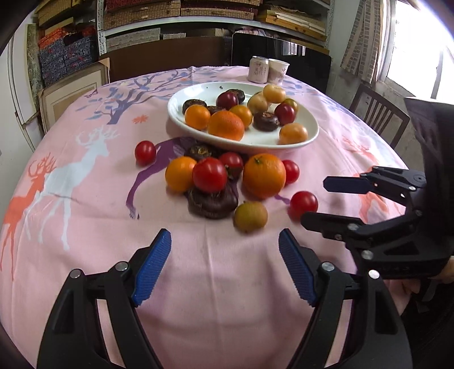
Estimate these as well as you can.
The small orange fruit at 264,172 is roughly 44 mm across.
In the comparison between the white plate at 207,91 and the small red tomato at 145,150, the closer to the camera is the small red tomato.
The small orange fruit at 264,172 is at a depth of 161 mm.
